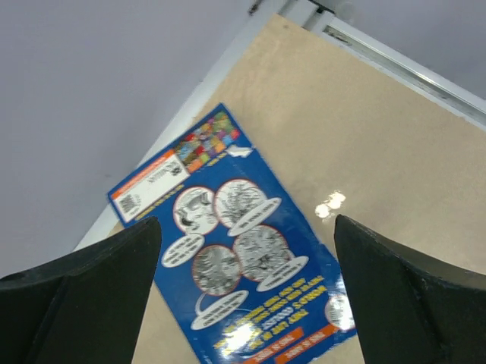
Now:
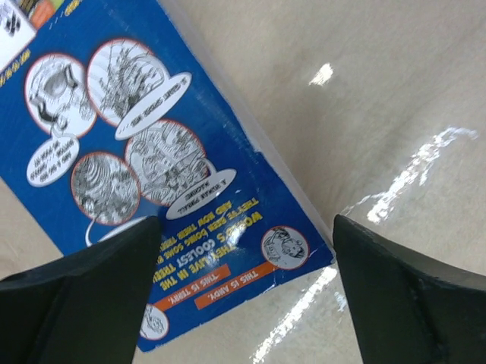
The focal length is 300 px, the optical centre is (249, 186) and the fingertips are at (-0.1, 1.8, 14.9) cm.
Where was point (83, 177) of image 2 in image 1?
[202, 261]
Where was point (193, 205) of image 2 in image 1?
[277, 281]
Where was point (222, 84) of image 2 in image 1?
[300, 204]
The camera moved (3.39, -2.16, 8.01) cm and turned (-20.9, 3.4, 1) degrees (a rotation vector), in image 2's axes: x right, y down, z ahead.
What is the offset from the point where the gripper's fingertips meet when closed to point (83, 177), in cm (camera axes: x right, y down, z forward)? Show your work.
Match in image 1: (202, 261)
Lens distortion: small
Without the rotation = (202, 261) rotated by (20.9, -3.4, -1) degrees = (185, 151)
Disparity in x = 185 - 83 = 102 px
Pixels from centre = 185 - 249 = -64 px
Depth = (focal length × move right - pixels from centre × move ahead) / disparity = (300 × 3.39 - (-64) × 8.01) / 102 = (1017 - (-512.64)) / 102 = 1529.64 / 102 = 15.0 cm
Right of the camera = (x - centre x) × depth / focal length = (83 - 249) × 15.0 / 300 = -8.3 cm
Down from the camera = (y - centre y) × depth / focal length = (177 - 186) × 15.0 / 300 = -0.5 cm
Offset = (right, down, depth) - fingertips = (-8.3, -0.5, 15.0) - (-0.1, 1.8, 14.9) = (-8.2, -2.3, 0.1) cm
Would closing now pinch that exact spot? no
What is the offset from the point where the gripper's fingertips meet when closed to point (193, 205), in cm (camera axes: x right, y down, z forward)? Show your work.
Match in image 1: (277, 281)
Lens distortion: small
Without the rotation = (277, 281) rotated by (20.9, -3.4, -1) degrees = (259, 168)
Disparity in x = 259 - 193 = 66 px
Pixels from centre = 259 - 249 = 10 px
Depth = (focal length × move right - pixels from centre × move ahead) / disparity = (300 × 3.39 - 10 × 8.01) / 66 = (1017 - 80.1) / 66 = 936.9 / 66 = 14.2 cm
Right of the camera = (x - centre x) × depth / focal length = (193 - 249) × 14.2 / 300 = -2.7 cm
Down from the camera = (y - centre y) × depth / focal length = (205 - 186) × 14.2 / 300 = 0.9 cm
Offset = (right, down, depth) - fingertips = (-2.7, 0.9, 14.2) - (-0.1, 1.8, 14.9) = (-2.6, -0.9, -0.7) cm
Would closing now pinch that exact spot? maybe
